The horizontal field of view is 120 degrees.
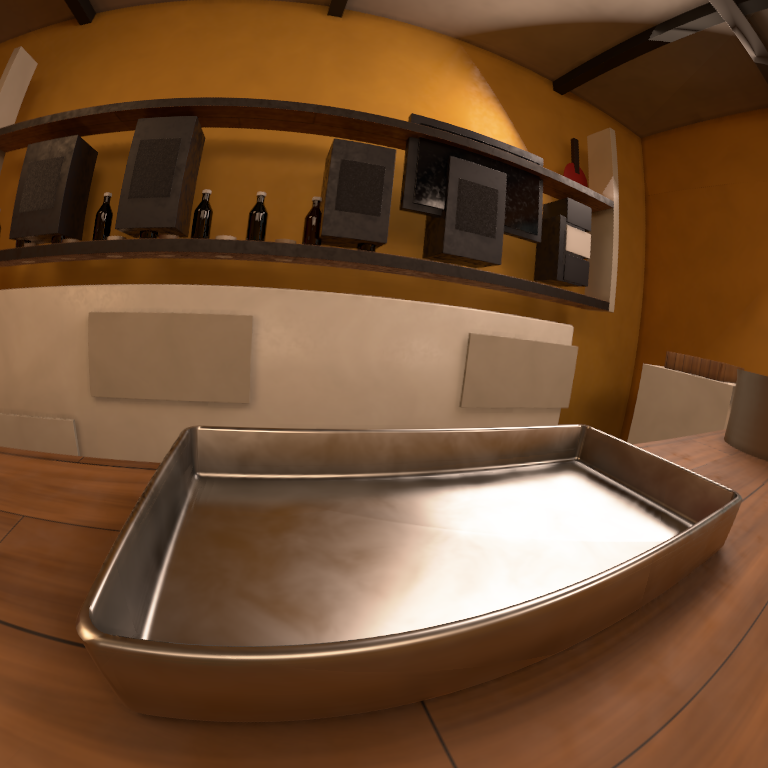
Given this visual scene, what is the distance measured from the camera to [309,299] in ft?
5.006

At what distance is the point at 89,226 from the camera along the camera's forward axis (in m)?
1.454

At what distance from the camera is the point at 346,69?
5.432ft

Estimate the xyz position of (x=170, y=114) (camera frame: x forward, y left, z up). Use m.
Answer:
(1.198, 1.010, 1.275)

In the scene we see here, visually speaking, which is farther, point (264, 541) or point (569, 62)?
point (569, 62)

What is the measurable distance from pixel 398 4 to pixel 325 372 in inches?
95.48

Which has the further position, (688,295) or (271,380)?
(688,295)

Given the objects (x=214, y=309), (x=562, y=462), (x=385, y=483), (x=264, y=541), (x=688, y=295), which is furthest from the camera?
(x=688, y=295)

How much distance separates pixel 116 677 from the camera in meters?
0.083

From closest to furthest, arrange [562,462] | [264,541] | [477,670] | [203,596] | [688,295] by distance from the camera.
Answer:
[477,670]
[203,596]
[264,541]
[562,462]
[688,295]

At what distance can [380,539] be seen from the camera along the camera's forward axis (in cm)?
26.7

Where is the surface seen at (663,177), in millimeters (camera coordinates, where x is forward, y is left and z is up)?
(2259, -2519, 1861)

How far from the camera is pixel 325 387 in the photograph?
1628 millimetres

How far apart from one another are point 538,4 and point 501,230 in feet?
5.371

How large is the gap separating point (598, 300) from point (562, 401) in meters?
0.688

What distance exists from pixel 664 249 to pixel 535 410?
2.094 metres

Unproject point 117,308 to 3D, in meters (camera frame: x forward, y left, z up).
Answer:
(1.278, 1.155, 0.327)

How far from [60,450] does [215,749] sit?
1920mm

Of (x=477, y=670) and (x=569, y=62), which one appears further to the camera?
(x=569, y=62)

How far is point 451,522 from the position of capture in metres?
0.299

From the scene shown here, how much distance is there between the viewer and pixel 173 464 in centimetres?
24.7

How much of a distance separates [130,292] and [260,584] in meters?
1.572

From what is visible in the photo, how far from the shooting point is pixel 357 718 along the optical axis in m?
0.121
